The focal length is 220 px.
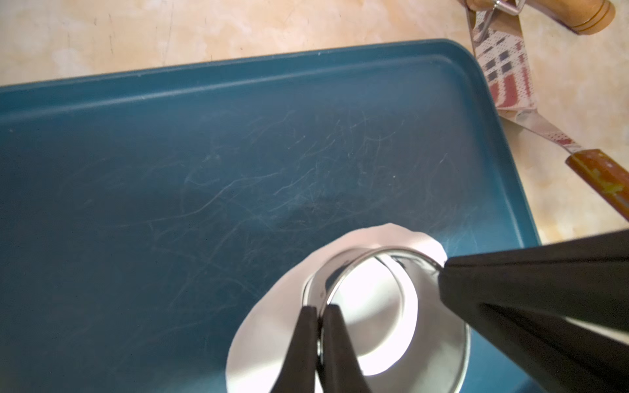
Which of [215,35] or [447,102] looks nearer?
[215,35]

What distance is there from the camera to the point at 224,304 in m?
0.118

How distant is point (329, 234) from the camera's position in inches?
5.45

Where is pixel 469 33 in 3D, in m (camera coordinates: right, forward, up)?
(0.143, 0.208, 0.142)

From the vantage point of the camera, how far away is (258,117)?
0.136 metres

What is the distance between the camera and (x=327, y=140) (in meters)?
0.147

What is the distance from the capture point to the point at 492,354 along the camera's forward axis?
162 millimetres

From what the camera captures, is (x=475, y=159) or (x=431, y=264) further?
(x=475, y=159)

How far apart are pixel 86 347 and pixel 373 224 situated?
158 millimetres

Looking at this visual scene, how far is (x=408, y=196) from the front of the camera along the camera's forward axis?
158 millimetres

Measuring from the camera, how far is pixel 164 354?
108 mm

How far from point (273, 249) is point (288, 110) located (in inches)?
3.21

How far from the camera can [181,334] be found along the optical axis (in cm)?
11.1

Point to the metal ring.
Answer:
[435, 346]

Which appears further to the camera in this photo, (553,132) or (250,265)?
(553,132)

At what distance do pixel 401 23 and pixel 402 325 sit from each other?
21.2cm

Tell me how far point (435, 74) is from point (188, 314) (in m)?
0.232

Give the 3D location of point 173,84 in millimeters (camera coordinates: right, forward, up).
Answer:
(-82, 125, 58)
